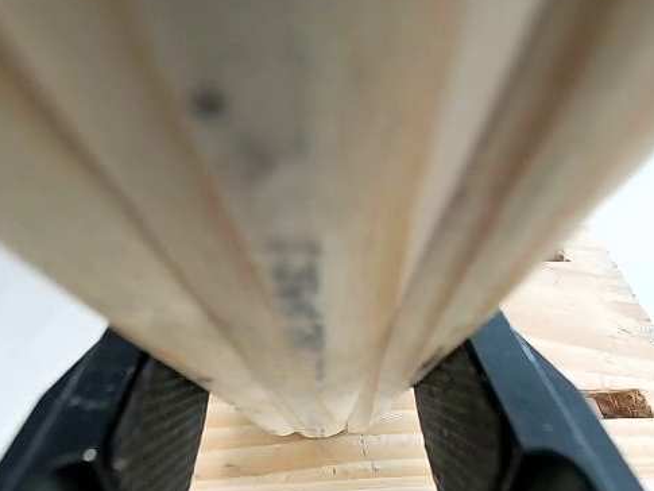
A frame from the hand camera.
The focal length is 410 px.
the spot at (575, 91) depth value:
45 mm.
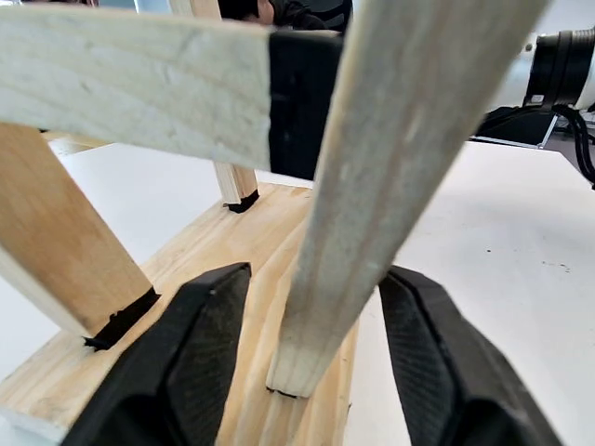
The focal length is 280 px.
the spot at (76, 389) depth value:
116 mm.
